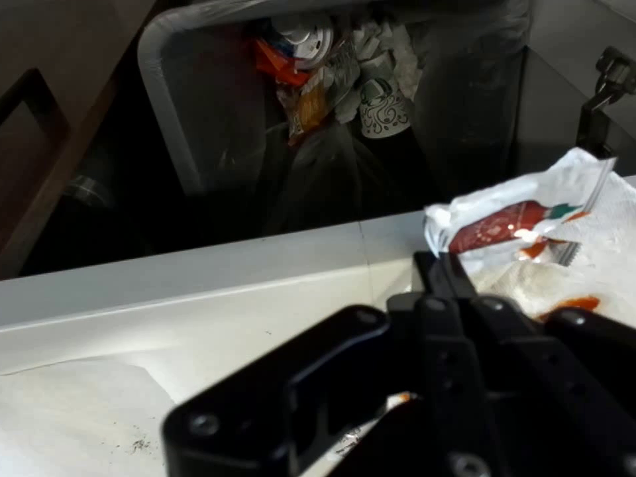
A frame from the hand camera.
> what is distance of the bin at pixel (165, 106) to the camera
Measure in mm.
512 mm
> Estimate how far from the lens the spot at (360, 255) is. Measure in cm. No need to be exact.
26 cm
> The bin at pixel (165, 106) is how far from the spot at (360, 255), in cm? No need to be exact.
34 cm
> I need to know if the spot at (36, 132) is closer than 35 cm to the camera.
no
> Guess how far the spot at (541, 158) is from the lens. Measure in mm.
519 mm
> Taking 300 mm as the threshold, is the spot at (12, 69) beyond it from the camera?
yes
